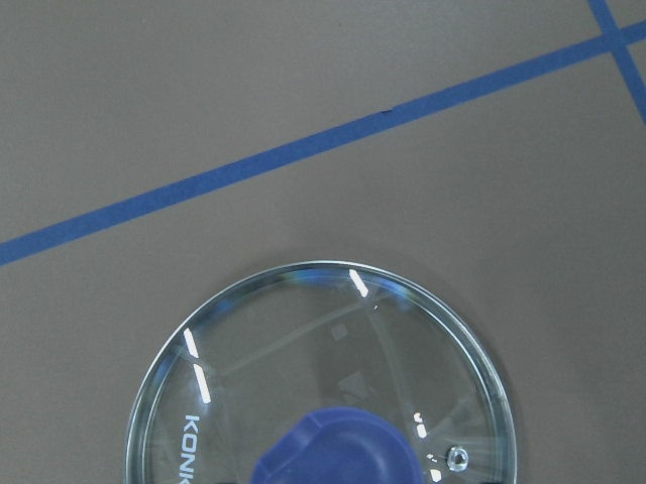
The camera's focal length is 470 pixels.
### Work out how far the spot at pixel [483, 412] is from the camera's viewpoint.
a) 14 cm b) 23 cm
b)

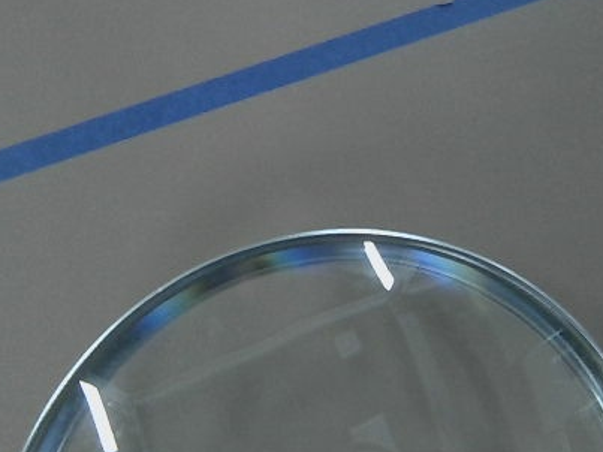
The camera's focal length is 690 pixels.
### Work out how far the spot at pixel [451, 418] is from the camera's viewpoint.
a) 22 cm b) 45 cm
a)

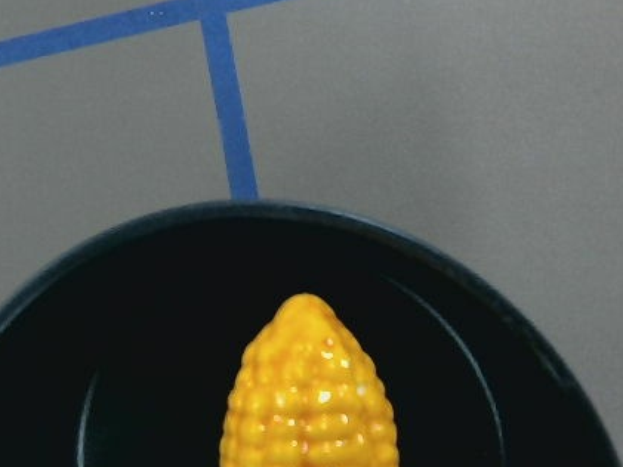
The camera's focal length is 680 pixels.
### Work out how far the spot at pixel [358, 318] is from the camera's viewpoint.
a) 33 cm b) 24 cm c) 17 cm
b)

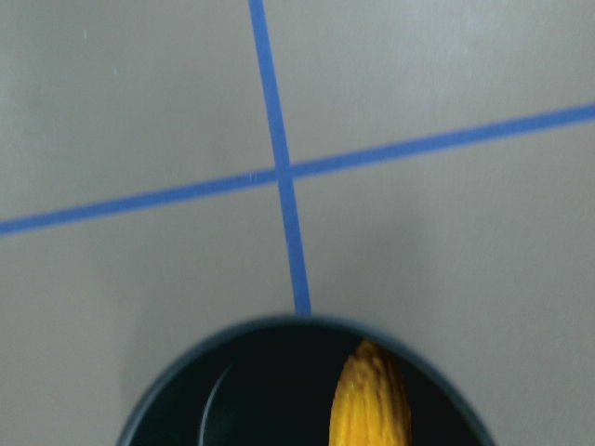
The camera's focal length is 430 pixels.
### Work out how far the spot at pixel [181, 36] is from the camera's viewpoint.
a) 31 cm b) 18 cm
a)

